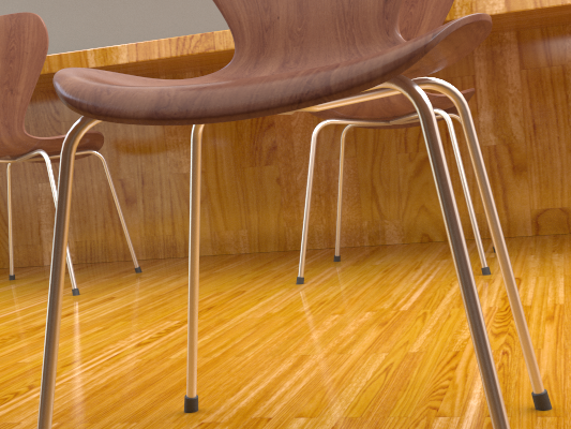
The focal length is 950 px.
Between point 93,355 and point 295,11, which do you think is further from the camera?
point 93,355

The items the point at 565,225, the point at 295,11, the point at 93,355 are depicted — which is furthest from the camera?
the point at 565,225

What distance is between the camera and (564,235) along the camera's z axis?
2.57m

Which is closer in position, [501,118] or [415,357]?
[415,357]

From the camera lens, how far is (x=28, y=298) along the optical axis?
2.30 metres

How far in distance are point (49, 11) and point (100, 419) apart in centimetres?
214

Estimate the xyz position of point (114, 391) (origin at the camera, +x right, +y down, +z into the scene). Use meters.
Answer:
(-0.23, 0.24, 1.28)

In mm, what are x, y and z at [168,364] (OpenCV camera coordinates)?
(-175, 224, 1419)

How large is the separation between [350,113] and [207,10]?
93 cm

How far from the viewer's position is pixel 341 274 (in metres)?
2.22

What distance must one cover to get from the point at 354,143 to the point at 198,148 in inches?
66.8

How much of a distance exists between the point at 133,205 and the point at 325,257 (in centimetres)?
71

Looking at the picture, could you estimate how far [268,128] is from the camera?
280cm

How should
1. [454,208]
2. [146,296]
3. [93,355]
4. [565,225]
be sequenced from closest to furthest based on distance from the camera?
1. [454,208]
2. [93,355]
3. [146,296]
4. [565,225]

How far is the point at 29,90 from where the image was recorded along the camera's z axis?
2294mm

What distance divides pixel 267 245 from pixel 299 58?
6.03ft

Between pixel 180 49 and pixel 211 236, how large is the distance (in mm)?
699

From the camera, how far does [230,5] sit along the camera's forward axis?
104 centimetres

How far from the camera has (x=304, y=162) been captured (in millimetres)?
2782

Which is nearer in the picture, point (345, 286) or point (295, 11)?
point (295, 11)

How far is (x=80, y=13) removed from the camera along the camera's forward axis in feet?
9.80

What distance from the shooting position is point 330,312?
5.67ft

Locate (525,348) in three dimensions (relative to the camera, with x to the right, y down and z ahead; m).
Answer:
(0.25, 0.14, 1.01)
